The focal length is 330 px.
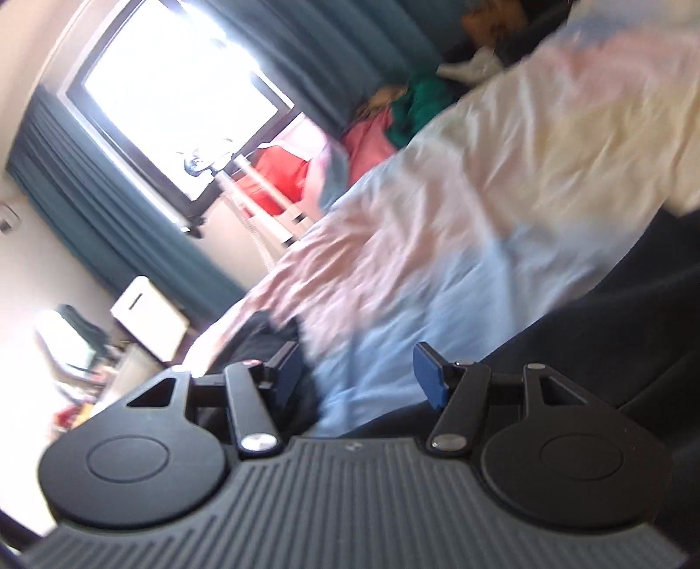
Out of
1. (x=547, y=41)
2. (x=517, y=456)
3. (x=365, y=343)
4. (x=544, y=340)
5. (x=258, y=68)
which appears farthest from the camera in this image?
(x=258, y=68)

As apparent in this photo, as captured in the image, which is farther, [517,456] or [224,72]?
[224,72]

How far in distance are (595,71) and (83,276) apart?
2759mm

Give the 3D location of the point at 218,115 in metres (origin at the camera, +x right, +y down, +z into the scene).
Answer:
(-0.828, -0.940, 1.665)

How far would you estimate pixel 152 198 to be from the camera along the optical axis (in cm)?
172.0

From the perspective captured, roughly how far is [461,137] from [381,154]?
747 millimetres

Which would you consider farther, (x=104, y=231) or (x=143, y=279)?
(x=104, y=231)

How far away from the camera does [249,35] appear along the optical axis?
1203 mm

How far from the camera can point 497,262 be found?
30.5 centimetres

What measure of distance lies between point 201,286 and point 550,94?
78.89 inches

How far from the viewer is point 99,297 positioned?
1769 mm

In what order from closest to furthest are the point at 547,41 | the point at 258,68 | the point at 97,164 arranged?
the point at 547,41 < the point at 258,68 < the point at 97,164

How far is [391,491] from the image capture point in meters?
0.044

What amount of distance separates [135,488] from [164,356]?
1.603 meters

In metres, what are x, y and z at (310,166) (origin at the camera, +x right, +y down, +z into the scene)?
(-0.212, -0.490, 1.438)

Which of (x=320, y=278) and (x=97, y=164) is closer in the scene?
(x=320, y=278)

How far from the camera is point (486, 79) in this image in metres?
1.027

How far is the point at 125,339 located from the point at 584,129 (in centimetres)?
232.2

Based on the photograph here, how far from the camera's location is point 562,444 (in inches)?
1.92

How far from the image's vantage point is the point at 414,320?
346mm

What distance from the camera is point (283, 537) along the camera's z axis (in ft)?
0.112

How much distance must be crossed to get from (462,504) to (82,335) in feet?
7.454

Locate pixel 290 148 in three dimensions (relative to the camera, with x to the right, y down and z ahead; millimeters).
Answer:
(-289, -538, 1323)
